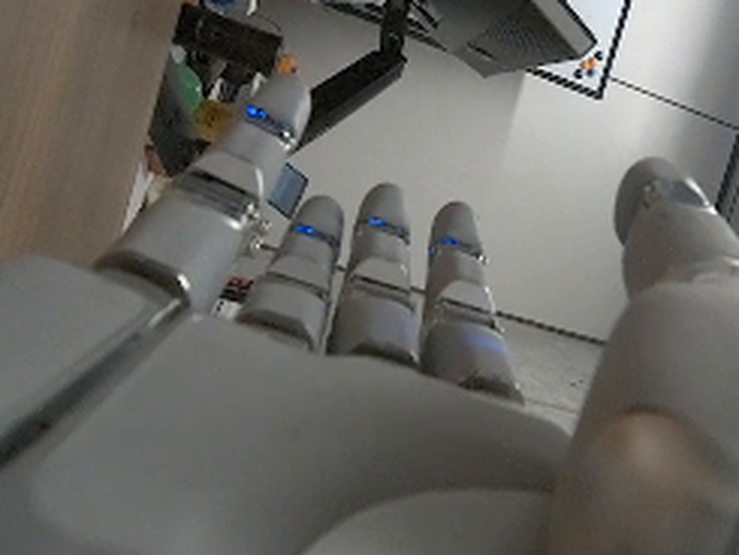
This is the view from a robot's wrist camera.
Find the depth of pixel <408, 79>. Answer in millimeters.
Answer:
It's about 2177 millimeters away.
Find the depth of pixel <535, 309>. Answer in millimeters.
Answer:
It's about 2373 millimeters away.
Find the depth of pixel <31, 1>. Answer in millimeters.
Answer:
It's about 327 millimeters away.
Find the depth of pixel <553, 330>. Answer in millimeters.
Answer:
It's about 2400 millimeters away.
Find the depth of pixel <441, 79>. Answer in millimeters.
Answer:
It's about 2176 millimeters away.
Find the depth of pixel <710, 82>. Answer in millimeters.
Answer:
It's about 2161 millimeters away.
